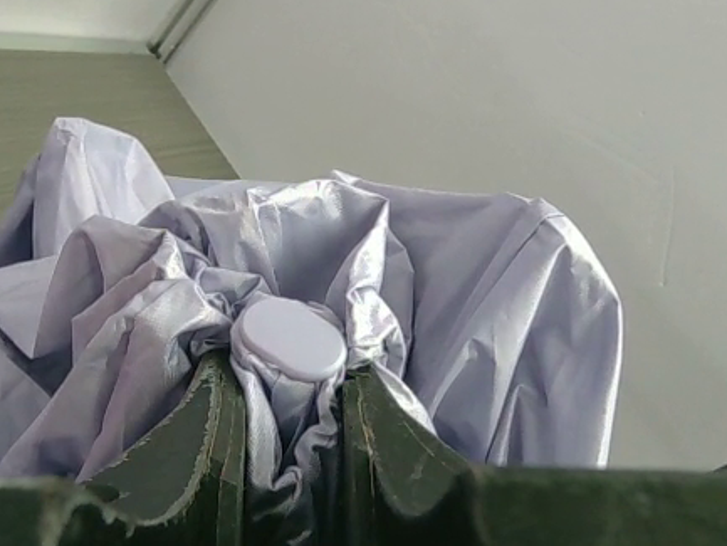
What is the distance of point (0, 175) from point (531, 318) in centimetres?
52.1

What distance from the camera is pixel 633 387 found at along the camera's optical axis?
27.61 inches

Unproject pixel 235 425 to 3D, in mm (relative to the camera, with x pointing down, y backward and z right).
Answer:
(24, -103, -20)

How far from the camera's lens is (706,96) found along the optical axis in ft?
2.014

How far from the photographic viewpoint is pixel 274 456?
116 millimetres

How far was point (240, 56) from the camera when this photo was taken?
82.2cm

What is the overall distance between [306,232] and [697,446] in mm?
660

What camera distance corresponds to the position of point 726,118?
61.0 cm

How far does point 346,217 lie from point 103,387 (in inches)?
2.81

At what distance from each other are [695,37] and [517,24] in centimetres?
15.9

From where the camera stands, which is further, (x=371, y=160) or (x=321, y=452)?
(x=371, y=160)

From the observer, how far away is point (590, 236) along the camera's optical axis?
0.685m

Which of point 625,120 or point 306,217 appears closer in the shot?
point 306,217

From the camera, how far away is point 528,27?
2.192ft

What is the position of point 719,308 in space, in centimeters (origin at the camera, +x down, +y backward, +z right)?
(3.4, -64.9, 33.6)

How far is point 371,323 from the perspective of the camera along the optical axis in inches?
5.41

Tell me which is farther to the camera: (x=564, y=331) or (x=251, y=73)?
(x=251, y=73)

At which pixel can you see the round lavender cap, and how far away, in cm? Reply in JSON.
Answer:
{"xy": [289, 338], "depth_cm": 12.5}
